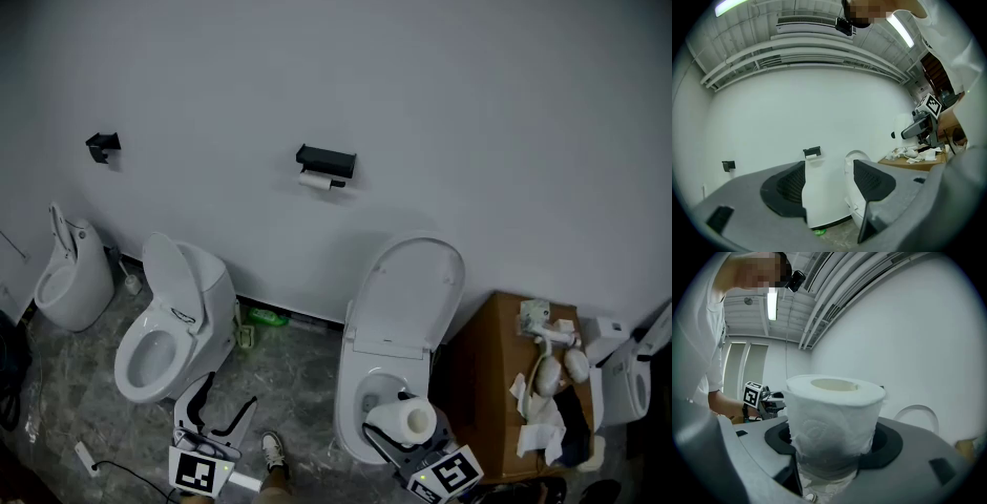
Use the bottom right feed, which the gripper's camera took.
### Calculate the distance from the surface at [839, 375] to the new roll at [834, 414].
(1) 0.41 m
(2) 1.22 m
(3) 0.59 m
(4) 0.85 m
2

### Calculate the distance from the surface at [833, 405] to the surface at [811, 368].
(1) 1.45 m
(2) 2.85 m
2

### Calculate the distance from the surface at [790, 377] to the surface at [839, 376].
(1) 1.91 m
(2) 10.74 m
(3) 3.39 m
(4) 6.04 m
1

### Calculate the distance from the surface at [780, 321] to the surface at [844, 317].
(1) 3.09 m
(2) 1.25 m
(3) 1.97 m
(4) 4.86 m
3

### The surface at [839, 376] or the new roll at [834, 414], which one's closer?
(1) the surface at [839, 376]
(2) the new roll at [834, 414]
2

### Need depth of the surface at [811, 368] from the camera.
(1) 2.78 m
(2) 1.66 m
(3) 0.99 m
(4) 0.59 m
1

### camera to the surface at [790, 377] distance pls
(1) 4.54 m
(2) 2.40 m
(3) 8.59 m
2

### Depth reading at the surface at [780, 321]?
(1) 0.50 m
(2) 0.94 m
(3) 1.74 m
3

